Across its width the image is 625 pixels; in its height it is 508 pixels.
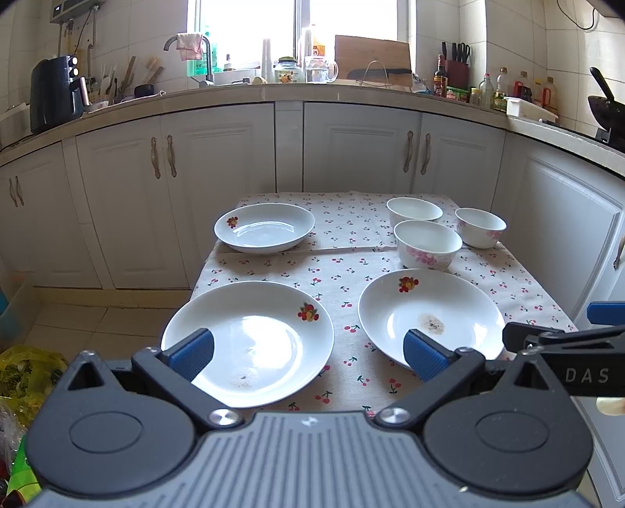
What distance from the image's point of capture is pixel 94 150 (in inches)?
30.55

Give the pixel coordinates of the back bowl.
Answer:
[414, 211]

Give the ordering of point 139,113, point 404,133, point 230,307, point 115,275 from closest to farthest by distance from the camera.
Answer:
point 230,307, point 139,113, point 404,133, point 115,275

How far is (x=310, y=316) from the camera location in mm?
331

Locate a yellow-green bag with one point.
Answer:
(20,375)

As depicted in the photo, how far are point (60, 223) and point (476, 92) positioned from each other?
6.286 ft

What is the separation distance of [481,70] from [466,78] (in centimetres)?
11.9

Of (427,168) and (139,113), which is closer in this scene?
(139,113)

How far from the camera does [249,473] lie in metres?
0.042

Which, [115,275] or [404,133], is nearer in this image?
[404,133]

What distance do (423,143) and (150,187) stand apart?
0.951m

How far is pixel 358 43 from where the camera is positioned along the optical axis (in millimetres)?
1045

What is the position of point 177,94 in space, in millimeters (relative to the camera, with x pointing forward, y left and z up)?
(697, 391, 501)

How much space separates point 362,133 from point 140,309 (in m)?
1.163

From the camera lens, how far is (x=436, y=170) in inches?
36.42

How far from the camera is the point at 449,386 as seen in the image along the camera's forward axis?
6.9cm

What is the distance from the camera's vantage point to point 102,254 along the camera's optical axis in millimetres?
1002

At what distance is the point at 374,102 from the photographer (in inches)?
29.97

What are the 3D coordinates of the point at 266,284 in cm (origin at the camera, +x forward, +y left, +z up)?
(36.3, 5.4, -2.8)
